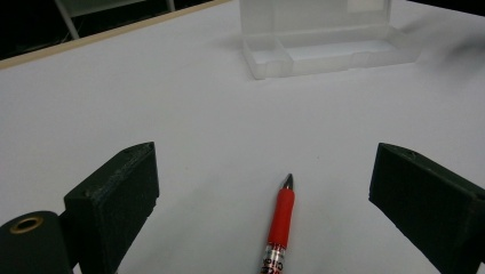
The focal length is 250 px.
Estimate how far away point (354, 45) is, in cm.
34.9
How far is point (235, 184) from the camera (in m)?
0.188
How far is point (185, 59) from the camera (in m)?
0.326
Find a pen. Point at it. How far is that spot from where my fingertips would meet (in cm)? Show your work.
Where the fingertips would meet: at (263, 153), depth ≈ 11.4 cm
Pen: at (273, 259), depth ≈ 13.9 cm
Ahead = object depth - fingertip depth = 13.9 - 11.4 = 2.5 cm
Right of the fingertips ≈ 0.8 cm
Down from the fingertips ≈ 6.2 cm
Distance = sqrt(ahead^2 + right^2 + down^2) = sqrt(2.5^2 + 0.8^2 + 6.2^2) = 6.7 cm
